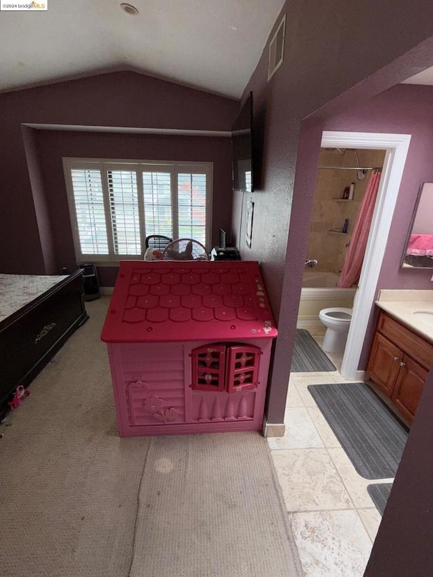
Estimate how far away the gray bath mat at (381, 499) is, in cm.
161.4
